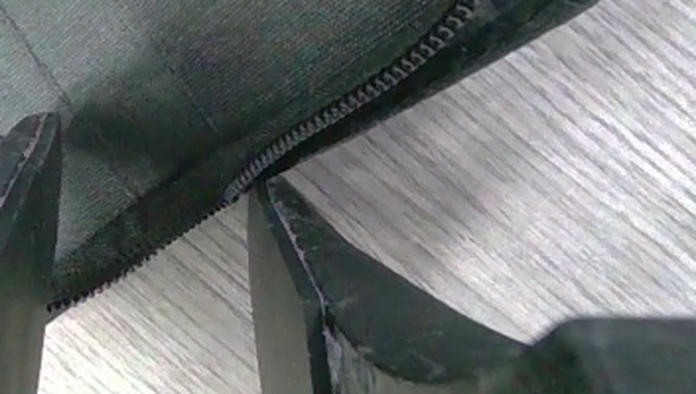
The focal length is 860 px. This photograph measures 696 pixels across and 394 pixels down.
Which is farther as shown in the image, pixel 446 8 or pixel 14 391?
pixel 446 8

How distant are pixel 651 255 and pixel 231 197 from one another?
0.070m

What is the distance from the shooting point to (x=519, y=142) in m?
0.150

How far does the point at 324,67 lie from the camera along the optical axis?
139 mm

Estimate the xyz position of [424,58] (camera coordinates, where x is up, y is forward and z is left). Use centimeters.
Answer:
(2.1, 13.4, -1.1)

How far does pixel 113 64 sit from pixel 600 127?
8.1 centimetres

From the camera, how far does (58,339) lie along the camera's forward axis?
16.2 cm

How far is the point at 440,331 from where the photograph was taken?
82 mm

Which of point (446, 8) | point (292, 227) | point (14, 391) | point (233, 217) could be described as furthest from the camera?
point (233, 217)

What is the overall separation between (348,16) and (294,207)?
0.112ft

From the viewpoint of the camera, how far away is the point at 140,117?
144 millimetres

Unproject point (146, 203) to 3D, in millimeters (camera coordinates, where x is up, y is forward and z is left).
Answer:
(-1, 148, 35)

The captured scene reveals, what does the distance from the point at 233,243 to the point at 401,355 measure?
8.8 centimetres

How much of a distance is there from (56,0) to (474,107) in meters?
0.073

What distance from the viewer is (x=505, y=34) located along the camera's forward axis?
133 millimetres

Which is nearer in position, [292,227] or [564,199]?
[292,227]

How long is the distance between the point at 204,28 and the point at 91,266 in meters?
0.047

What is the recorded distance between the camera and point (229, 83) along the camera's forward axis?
5.54 inches

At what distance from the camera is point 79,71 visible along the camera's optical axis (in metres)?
0.142

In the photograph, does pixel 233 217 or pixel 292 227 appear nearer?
pixel 292 227

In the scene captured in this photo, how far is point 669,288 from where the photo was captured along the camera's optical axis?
15.7 centimetres

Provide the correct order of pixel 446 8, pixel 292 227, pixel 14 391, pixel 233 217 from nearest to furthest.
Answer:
pixel 14 391 < pixel 292 227 < pixel 446 8 < pixel 233 217

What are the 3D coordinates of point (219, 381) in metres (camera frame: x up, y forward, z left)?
(-0.034, 0.163, 0.024)
